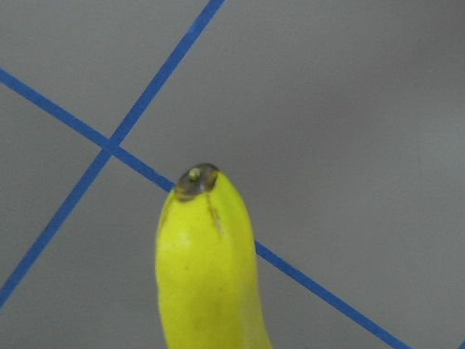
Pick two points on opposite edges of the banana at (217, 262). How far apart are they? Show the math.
Physical size ≈ 3.8 cm
Edge pixels: (156, 274), (255, 256)
Size in pixels = √((255 - 156)² + (274 - 256)²) = 101 px
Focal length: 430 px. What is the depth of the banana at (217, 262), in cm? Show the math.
Distance from the camera = focal length × physical size / size in pixels = 430 × 3.8 / 101 = 16.2 cm
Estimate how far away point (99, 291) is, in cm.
39.7
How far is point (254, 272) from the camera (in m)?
0.172
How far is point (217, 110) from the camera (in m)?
0.383
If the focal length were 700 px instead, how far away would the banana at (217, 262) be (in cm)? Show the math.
Distance from the camera = focal length × physical size / size in pixels = 700 × 3.8 / 101 = 26.3 cm
